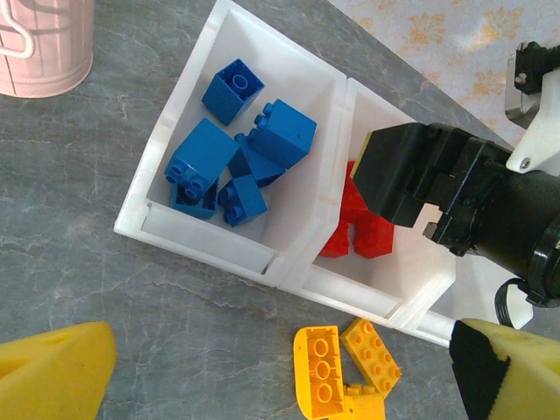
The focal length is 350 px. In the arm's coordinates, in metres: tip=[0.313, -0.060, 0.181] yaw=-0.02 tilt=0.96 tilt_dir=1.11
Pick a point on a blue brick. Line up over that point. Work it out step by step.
Blue brick: pixel (197, 164)
Spot straight below the gripper: (152, 343)
Error right in the image ≈ 0.003 m
Error up in the image ≈ 0.109 m
Image right, in the arm's axes = (cos(yaw), sin(yaw)) = (cos(-0.02), sin(-0.02)) = (1.000, -0.020)
Image up, in the arm's axes = (-sin(yaw), cos(yaw)) = (0.020, 1.000)
Move = error right · image right + error up · image up = 0.003 · (1.000, -0.020) + 0.109 · (0.020, 1.000) = (0.005, 0.109) m
New position = tip + move = (0.313, -0.060) + (0.005, 0.109) = (0.318, 0.049) m
Distance to move = √(0.005² + 0.109²) = 0.109 m
Already lined up (within 0.02 m)? 0.109 ≥ 0.02, so no
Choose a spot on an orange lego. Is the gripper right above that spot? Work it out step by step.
Orange lego: pixel (368, 352)
Spot straight below the gripper: (152, 343)
Error right in the image ≈ 0.179 m
Error up in the image ≈ -0.006 m
Image right, in the arm's axes = (cos(yaw), sin(yaw)) = (cos(-0.02), sin(-0.02)) = (1.000, -0.020)
Image up, in the arm's axes = (-sin(yaw), cos(yaw)) = (0.020, 1.000)
Move = error right · image right + error up · image up = 0.179 · (1.000, -0.020) + (-0.006) · (0.020, 1.000) = (0.179, -0.010) m
New position = tip + move = (0.313, -0.060) + (0.179, -0.010) = (0.492, -0.070) m
Distance to move = √(0.179² + (-0.010)²) = 0.179 m
Lined up (within 0.02 m)? 0.179 ≥ 0.02, so no
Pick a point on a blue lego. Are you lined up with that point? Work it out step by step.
Blue lego: pixel (234, 87)
Spot straight below the gripper: (152, 343)
Error right in the image ≈ 0.030 m
Error up in the image ≈ 0.194 m
Image right, in the arm's axes = (cos(yaw), sin(yaw)) = (cos(-0.02), sin(-0.02)) = (1.000, -0.020)
Image up, in the arm's axes = (-sin(yaw), cos(yaw)) = (0.020, 1.000)
Move = error right · image right + error up · image up = 0.030 · (1.000, -0.020) + 0.194 · (0.020, 1.000) = (0.034, 0.193) m
New position = tip + move = (0.313, -0.060) + (0.034, 0.193) = (0.347, 0.133) m
Distance to move = √(0.034² + 0.193²) = 0.196 m
Lined up (within 0.02 m)? 0.196 ≥ 0.02, so no
